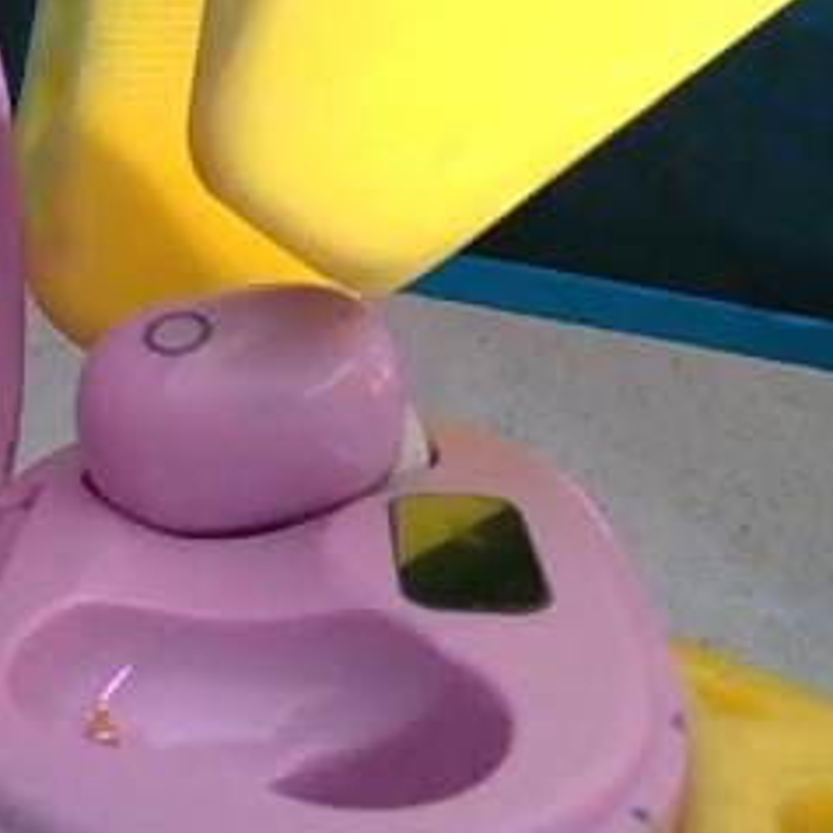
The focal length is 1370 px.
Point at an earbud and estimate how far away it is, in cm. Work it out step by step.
Pixel: (236, 404)
Opposite edges: (80, 444), (403, 379)
Size in the image = √((403 − 80)² + (444 − 379)²) = 329 px
True size ≈ 2.0 cm
Distance from the camera = focal length × true size ÷ size in the image = 1370 × 2.0 ÷ 329 = 8.3 cm
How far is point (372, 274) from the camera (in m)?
0.08
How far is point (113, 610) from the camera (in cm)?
6.9
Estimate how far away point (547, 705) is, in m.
0.06
